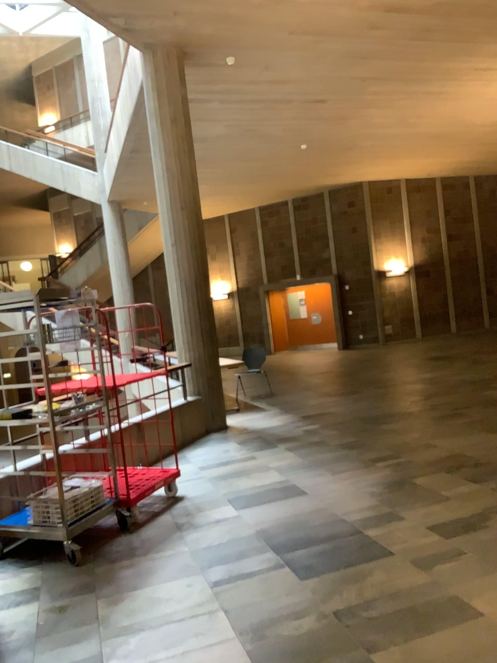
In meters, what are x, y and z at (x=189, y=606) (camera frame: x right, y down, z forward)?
(-0.31, 1.41, 2.84)

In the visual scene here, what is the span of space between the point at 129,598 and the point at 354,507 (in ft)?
5.46

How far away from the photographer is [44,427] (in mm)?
4219

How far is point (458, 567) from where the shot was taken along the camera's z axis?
2.92m

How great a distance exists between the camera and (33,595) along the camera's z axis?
3182 millimetres

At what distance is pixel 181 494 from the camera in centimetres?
462

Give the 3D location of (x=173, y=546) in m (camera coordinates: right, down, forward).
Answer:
(-0.49, 1.41, 3.60)

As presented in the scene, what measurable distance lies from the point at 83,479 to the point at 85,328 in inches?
44.2

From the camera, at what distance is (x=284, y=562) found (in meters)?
3.20

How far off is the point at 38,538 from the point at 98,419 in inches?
38.0

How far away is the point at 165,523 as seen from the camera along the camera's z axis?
13.2 feet

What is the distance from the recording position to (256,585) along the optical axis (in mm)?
2965

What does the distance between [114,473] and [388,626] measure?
8.31 ft

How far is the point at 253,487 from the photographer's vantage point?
15.1 feet

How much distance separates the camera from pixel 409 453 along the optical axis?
4.93 metres

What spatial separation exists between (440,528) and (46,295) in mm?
3155

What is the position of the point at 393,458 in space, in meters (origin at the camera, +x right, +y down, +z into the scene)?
(1.26, 1.12, 4.85)
